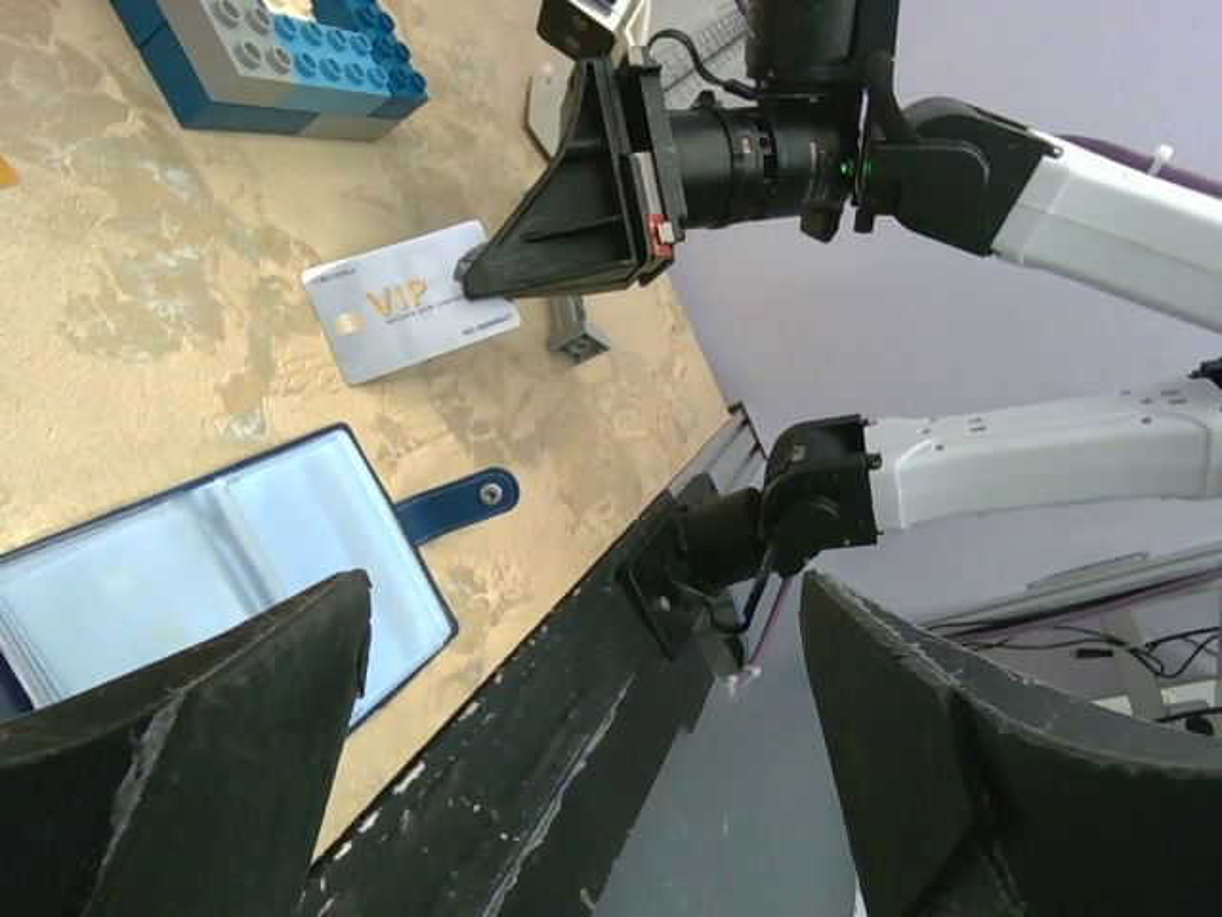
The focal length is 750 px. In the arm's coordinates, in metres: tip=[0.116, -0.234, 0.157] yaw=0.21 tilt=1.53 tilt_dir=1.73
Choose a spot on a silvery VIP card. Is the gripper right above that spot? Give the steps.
Silvery VIP card: at (392, 306)
Spot straight below the gripper: (174, 729)
Error right in the picture ≈ 0.018 m
Error up in the picture ≈ 0.190 m
Picture right, in the arm's axes = (cos(yaw), sin(yaw)) = (cos(0.21), sin(0.21)) = (0.978, 0.208)
Picture up, in the arm's axes = (-sin(yaw), cos(yaw)) = (-0.208, 0.978)
Move = error right × picture right + error up × picture up = 0.018 × (0.978, 0.208) + 0.190 × (-0.208, 0.978) = (-0.022, 0.190) m
New position = tip + move = (0.116, -0.234) + (-0.022, 0.190) = (0.094, -0.044) m
Distance to move = √((-0.022)² + 0.190²) = 0.191 m
Lined up (within 0.02 m)? 0.191 ≥ 0.02, so no
